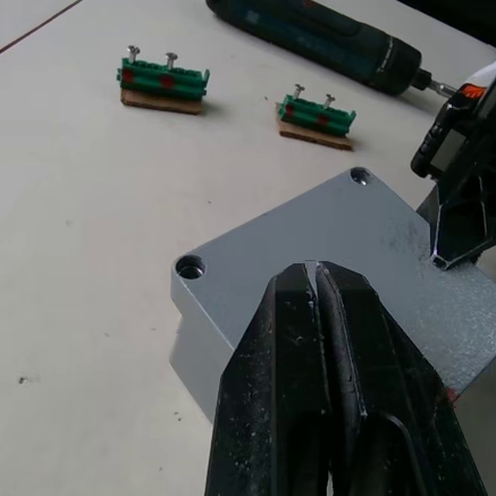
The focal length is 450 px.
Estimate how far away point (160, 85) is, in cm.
23.9
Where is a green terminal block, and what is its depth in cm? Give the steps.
Pixel: (317, 117)
Edge pixels: (279, 107), (350, 125)
Span in pixels = √((350 − 279)² + (125 − 107)²) = 73 px
Real span ≈ 4.7 cm
Depth = focal length × real span / span in pixels = 450 × 4.7 / 73 = 29.0 cm
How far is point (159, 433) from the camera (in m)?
0.138
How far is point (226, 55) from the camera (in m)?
0.305
